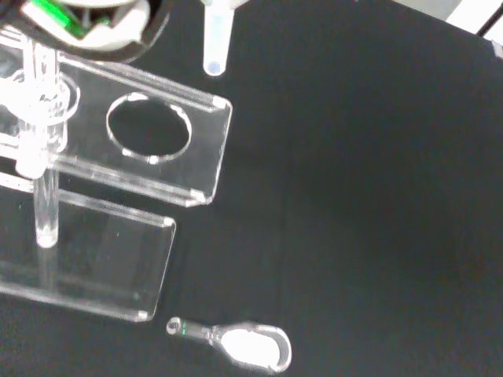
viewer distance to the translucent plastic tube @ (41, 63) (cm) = 23.6
